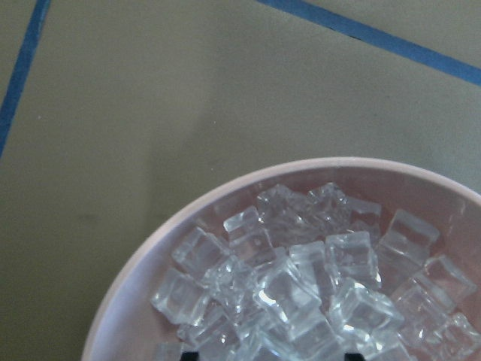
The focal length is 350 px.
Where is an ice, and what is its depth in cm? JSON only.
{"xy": [179, 298], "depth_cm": 18.3}
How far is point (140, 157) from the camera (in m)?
0.22
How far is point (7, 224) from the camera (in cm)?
22.7
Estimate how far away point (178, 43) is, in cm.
22.0
